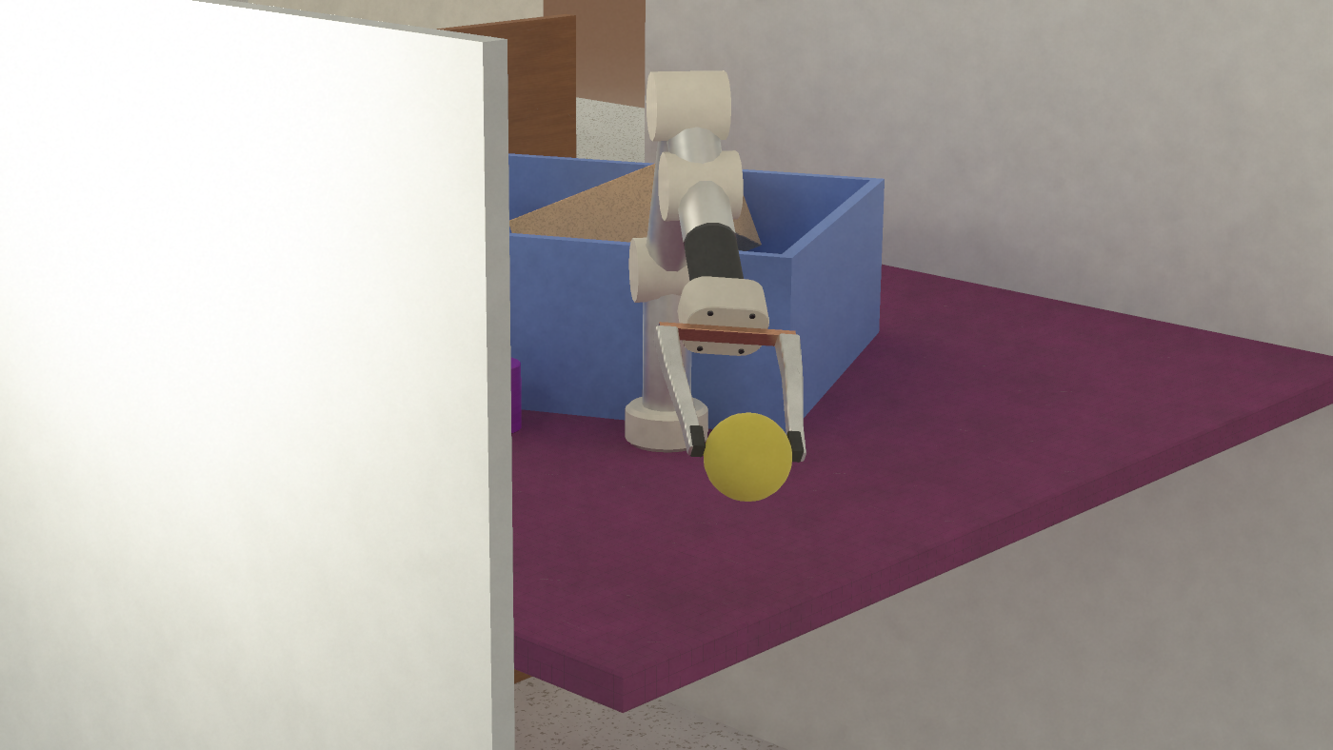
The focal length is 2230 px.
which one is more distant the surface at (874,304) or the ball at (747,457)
The surface at (874,304).

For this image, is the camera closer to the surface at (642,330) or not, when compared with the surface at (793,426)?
No.

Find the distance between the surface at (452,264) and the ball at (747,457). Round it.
0.4 metres.

